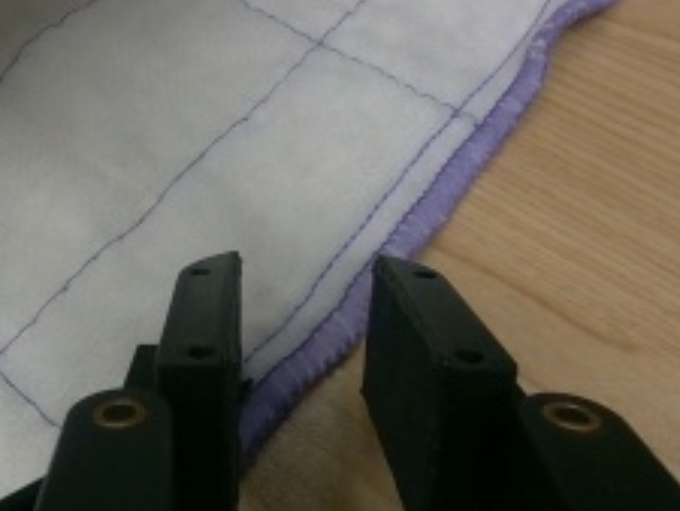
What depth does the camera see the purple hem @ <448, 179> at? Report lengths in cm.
13.7
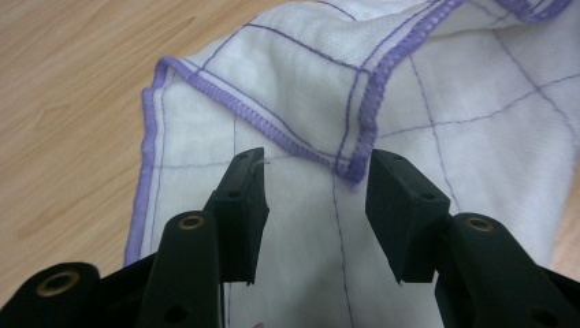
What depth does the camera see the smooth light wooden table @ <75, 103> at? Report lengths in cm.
17.1
